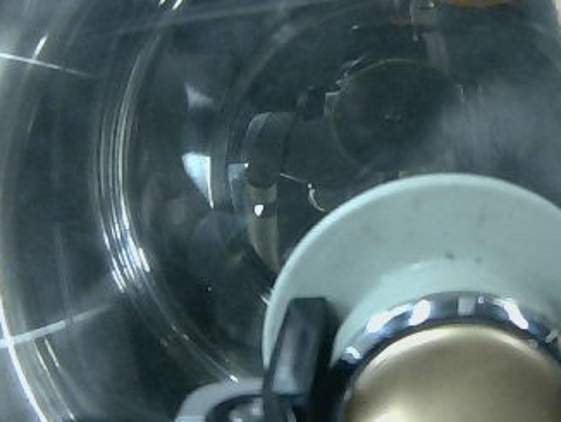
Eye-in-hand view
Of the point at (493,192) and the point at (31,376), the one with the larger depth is the point at (31,376).
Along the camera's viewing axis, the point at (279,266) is twenty-nine centimetres out.
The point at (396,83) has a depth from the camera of twenty-seven centimetres.
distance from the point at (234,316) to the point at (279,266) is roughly two centimetres
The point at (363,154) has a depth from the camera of twenty-eight centimetres.
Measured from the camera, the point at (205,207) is twenty-seven centimetres away.
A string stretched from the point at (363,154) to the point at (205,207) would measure six centimetres.
